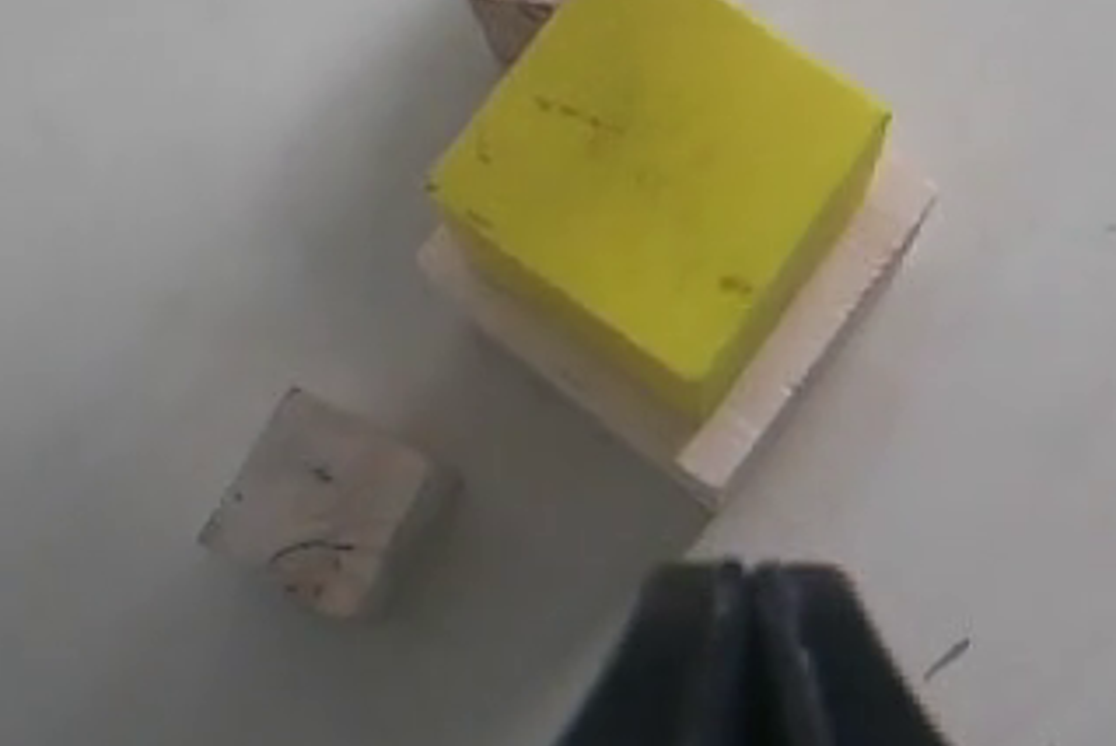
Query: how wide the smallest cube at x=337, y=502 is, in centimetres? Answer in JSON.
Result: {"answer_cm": 4.1}
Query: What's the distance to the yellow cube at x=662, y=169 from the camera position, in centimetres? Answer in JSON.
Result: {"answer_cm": 29.6}
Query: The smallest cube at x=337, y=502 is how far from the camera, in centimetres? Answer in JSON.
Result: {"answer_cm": 38.4}
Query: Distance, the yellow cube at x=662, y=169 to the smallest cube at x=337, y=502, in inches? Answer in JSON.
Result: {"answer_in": 5.3}
